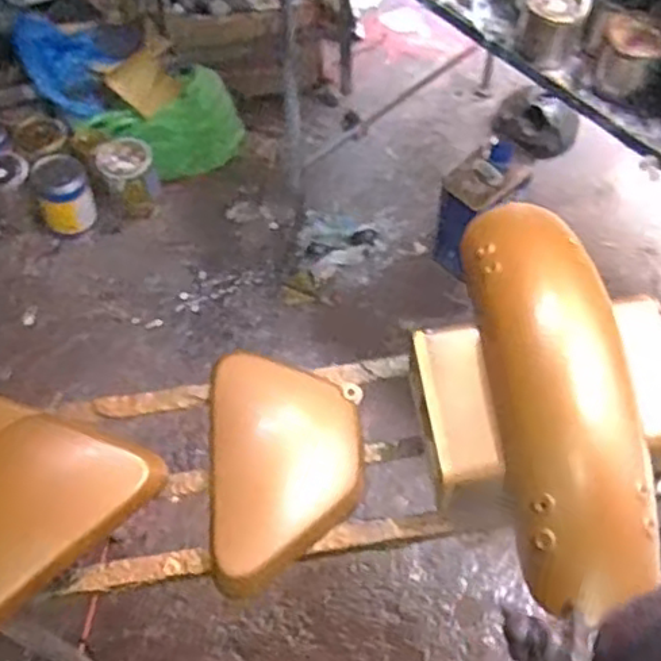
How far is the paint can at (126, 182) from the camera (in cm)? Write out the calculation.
Endpoints: (128, 137), (128, 217)
Actual span ≈ 16.6 cm
Span in pixels = 217 - 137 = 80 px
Focal length ≈ 800 px
Depth = focal length * actual span / span in pixels = 800 * 16.6 / 80 = 166.0 cm
